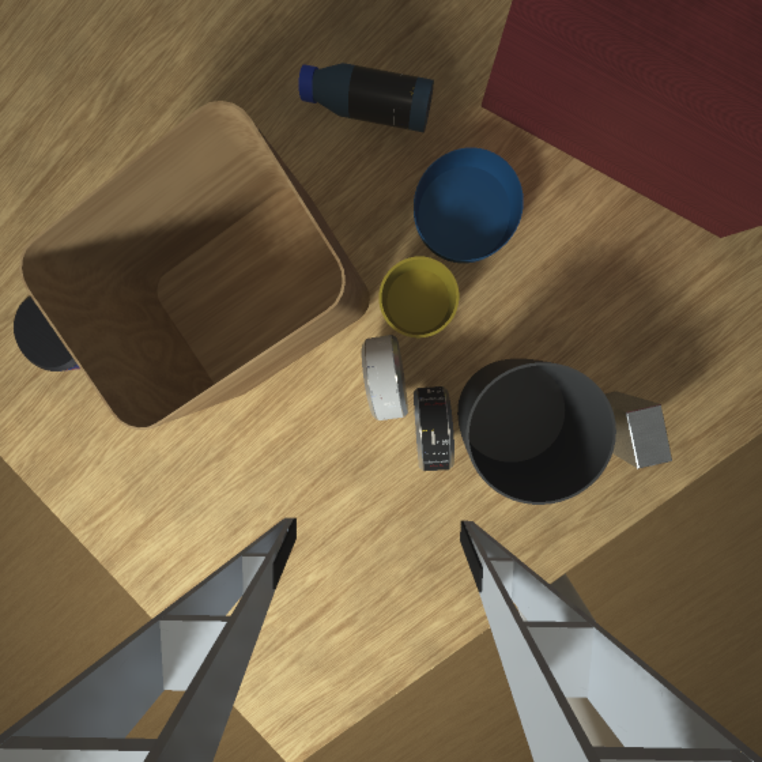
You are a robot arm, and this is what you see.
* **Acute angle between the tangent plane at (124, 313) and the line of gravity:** 0°
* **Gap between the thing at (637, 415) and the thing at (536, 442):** 20 mm
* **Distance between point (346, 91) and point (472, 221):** 173 mm
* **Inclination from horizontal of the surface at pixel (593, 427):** 89°
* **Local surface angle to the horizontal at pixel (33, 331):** 0°
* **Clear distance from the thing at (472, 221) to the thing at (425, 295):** 10 mm
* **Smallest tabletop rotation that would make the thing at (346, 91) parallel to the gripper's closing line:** 11°
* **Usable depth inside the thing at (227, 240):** 160 mm
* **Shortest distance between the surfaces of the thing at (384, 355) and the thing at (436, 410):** 7 mm
